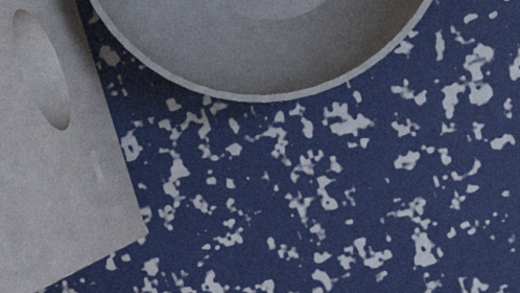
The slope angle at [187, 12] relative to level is 44 deg.
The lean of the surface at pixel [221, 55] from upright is 40 deg.
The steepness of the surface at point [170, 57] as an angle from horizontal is 67 deg.
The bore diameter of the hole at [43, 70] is 36mm.
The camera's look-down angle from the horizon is 84 deg.
